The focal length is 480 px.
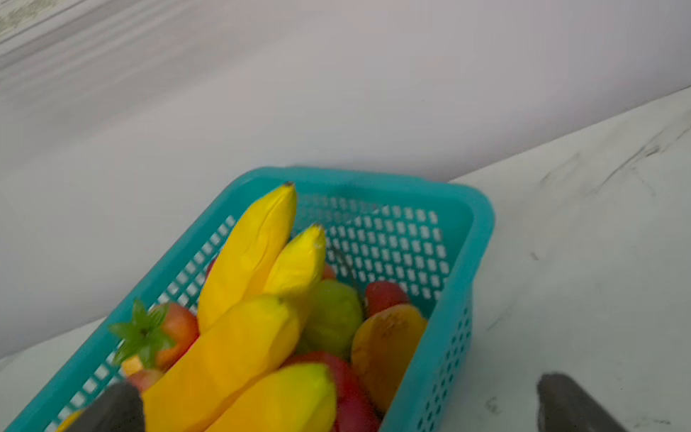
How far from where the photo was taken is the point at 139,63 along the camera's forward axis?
1.430ft

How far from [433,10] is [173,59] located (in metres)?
0.251

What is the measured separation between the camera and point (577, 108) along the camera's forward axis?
0.492 meters

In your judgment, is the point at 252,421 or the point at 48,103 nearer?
the point at 252,421

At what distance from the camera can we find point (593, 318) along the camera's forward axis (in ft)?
1.148

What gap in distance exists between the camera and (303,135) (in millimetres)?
490

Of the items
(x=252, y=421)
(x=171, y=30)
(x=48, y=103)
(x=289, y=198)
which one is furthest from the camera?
(x=48, y=103)

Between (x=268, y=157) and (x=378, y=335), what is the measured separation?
249mm

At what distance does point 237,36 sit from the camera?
0.427 metres

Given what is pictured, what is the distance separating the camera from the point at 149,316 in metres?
0.348

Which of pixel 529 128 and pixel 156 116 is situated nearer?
pixel 156 116

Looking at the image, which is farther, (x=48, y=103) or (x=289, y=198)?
(x=48, y=103)

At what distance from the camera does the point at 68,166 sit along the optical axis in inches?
19.47

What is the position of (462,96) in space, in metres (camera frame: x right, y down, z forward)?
(0.119, -0.116, 0.475)

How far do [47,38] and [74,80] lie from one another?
0.043m

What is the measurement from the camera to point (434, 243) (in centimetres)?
36.0

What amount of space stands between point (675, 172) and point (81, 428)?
454 millimetres

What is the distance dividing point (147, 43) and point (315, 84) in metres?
0.163

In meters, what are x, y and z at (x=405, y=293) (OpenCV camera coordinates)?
(0.046, 0.053, 0.394)

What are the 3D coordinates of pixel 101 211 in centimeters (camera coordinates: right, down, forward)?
(-27.1, -0.8, 52.9)

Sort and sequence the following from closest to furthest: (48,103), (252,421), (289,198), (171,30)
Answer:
(252,421) < (289,198) < (171,30) < (48,103)

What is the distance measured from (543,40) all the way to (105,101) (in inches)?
17.10

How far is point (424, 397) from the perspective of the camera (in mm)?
249
